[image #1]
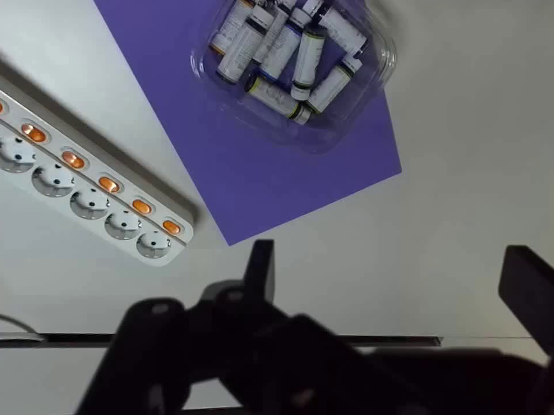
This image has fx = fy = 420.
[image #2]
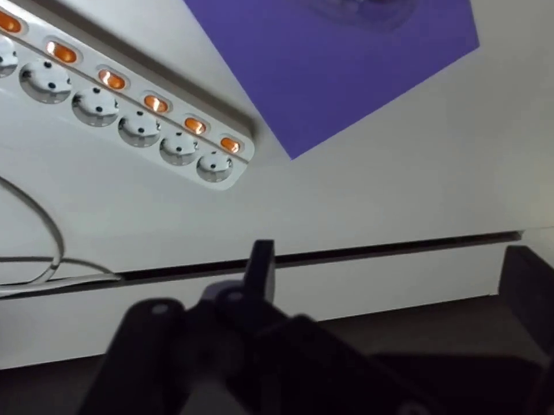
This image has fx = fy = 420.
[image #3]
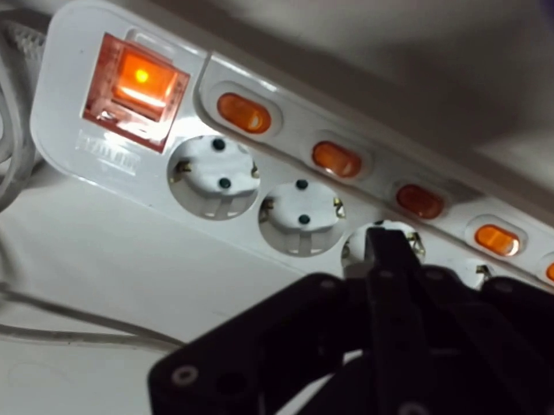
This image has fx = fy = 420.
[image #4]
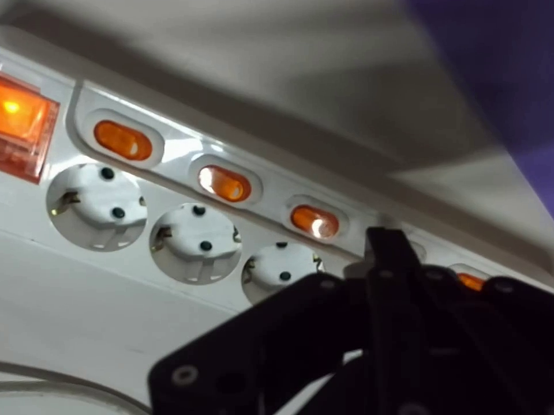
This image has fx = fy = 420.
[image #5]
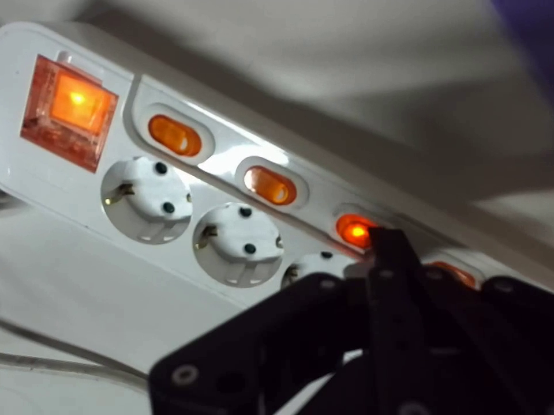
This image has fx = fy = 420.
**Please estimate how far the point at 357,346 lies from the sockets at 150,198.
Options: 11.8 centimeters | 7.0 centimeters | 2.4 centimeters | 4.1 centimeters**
11.8 centimeters

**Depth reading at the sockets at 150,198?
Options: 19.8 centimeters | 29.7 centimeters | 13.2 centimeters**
19.8 centimeters

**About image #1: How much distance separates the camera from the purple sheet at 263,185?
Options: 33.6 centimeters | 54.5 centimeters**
54.5 centimeters

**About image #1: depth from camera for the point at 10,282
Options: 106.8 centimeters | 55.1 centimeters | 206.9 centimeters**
55.1 centimeters

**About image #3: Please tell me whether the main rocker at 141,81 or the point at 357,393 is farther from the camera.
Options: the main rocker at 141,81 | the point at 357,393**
the main rocker at 141,81

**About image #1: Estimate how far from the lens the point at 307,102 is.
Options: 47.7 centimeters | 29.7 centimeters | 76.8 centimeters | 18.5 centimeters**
47.7 centimeters

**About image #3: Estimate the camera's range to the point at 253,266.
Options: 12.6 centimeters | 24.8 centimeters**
24.8 centimeters

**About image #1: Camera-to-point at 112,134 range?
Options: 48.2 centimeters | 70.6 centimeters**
48.2 centimeters

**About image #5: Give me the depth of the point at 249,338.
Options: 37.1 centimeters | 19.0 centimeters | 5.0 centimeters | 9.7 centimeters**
9.7 centimeters

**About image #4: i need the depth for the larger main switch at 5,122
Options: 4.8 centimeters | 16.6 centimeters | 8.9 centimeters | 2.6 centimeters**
16.6 centimeters

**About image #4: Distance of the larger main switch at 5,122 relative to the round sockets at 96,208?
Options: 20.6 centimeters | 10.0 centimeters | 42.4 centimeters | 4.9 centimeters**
4.9 centimeters

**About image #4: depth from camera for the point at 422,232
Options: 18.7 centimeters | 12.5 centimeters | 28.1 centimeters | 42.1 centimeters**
18.7 centimeters

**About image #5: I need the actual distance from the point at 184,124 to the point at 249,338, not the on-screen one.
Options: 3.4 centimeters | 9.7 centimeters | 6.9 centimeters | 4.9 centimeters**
9.7 centimeters

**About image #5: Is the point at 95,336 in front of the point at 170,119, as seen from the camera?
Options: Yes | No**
No

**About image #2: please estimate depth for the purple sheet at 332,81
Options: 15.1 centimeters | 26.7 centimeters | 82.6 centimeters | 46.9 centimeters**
46.9 centimeters

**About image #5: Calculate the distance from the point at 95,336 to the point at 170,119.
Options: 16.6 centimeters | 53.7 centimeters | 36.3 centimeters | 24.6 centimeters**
16.6 centimeters

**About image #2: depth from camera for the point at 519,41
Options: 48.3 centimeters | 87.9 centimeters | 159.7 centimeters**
48.3 centimeters

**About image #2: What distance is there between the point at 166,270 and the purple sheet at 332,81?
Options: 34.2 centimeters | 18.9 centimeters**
34.2 centimeters

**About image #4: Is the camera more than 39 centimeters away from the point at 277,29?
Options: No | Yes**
No

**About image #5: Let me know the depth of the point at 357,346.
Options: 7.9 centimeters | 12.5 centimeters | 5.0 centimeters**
12.5 centimeters

